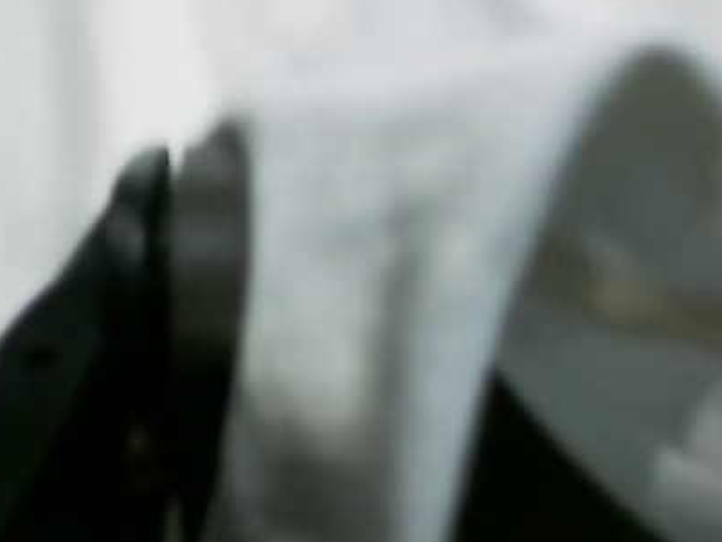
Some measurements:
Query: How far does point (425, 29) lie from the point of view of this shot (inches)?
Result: 9.4
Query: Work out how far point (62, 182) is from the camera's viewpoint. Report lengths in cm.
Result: 24.8
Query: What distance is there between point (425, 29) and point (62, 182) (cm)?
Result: 10.0
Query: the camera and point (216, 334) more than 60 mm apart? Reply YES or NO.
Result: YES.
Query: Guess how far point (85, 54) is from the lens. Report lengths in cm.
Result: 26.0
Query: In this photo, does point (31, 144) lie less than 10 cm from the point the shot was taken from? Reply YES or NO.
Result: NO.
